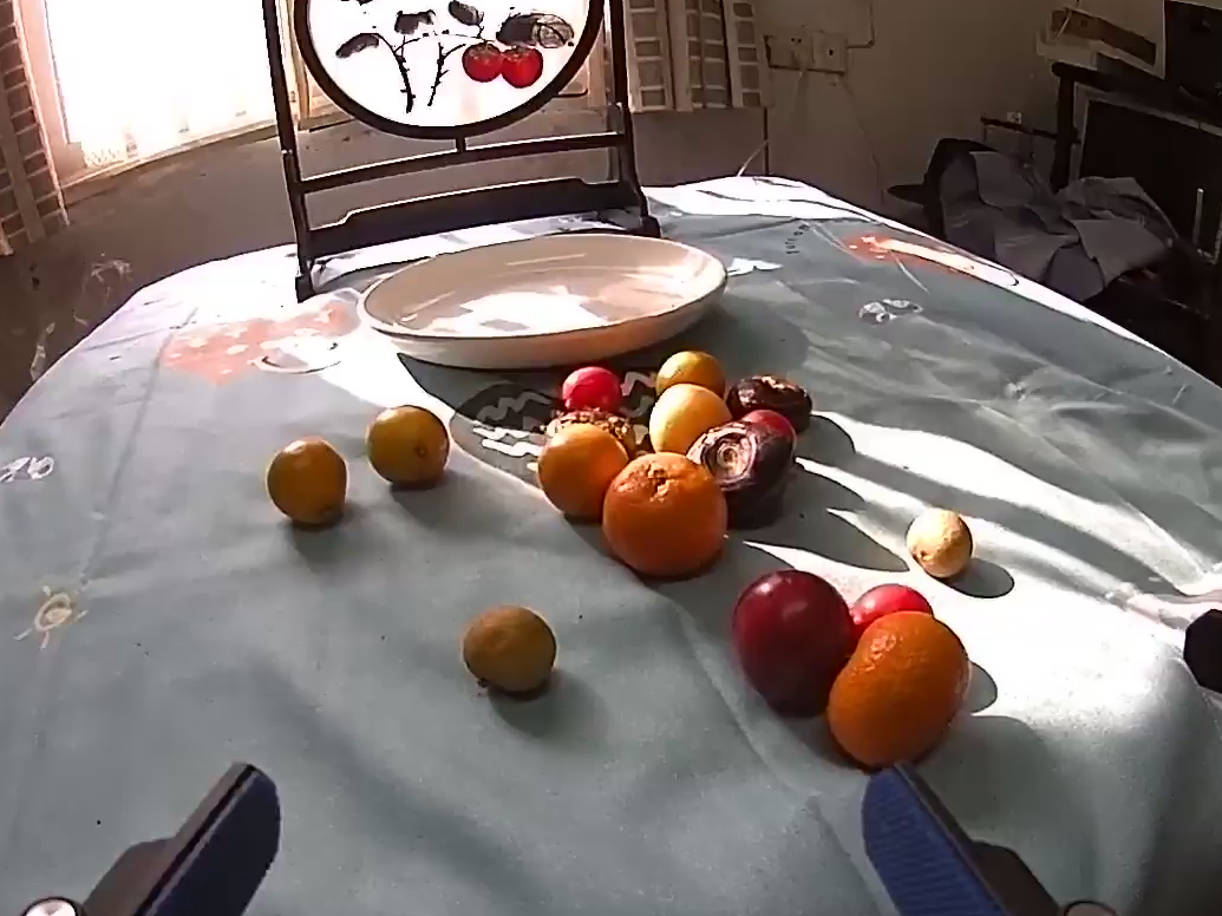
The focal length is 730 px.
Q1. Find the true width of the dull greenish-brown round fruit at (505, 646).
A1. 2.9cm

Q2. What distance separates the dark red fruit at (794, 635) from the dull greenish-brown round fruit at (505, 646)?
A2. 8.7cm

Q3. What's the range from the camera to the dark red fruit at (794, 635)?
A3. 20.2cm

